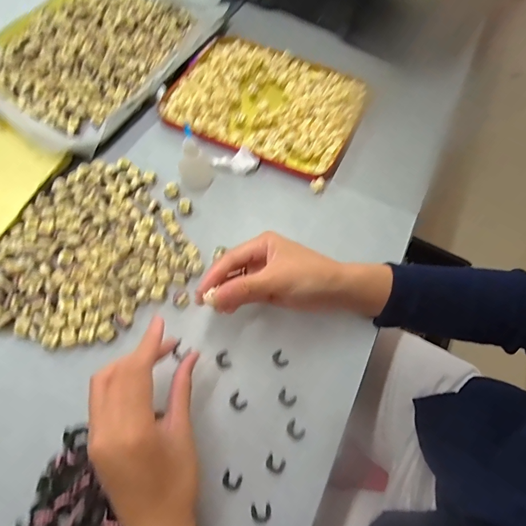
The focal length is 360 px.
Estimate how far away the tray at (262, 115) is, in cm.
49.9
